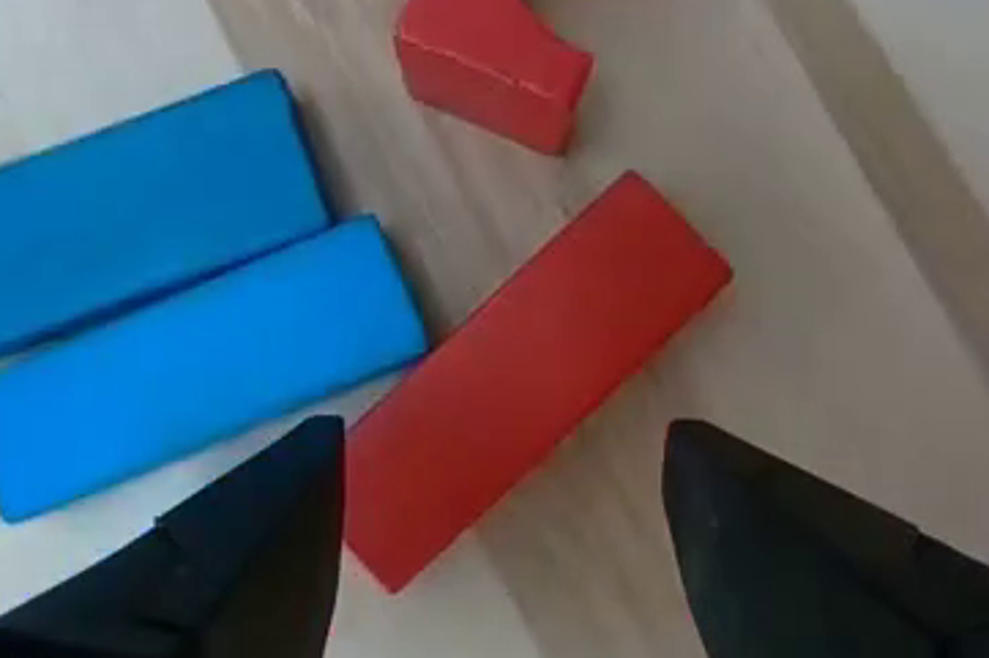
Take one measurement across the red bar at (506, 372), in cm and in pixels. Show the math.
Real span ≈ 2.4 cm
Edges: (462, 325), (567, 435)
Apparent span = √((567 - 462)² + (435 - 325)²) = 152 px
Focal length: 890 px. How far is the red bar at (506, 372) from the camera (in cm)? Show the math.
Distance = focal length · real span / apparent span = 890 · 2.4 / 152 = 14.1 cm
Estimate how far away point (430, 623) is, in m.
0.152
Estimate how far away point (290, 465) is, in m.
0.088
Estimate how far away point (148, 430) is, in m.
0.142
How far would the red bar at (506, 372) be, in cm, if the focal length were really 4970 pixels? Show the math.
Distance = focal length · real span / apparent span = 4970 · 2.4 / 152 = 78.5 cm
